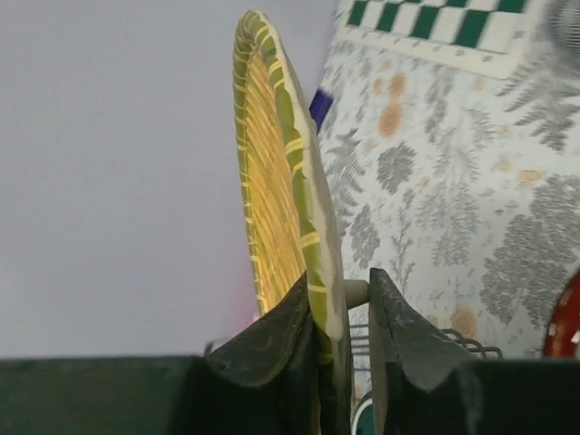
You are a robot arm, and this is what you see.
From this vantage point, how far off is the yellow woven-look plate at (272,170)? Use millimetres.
214
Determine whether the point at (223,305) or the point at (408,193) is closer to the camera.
point at (408,193)
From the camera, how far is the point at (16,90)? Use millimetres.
526
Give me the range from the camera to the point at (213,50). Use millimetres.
612
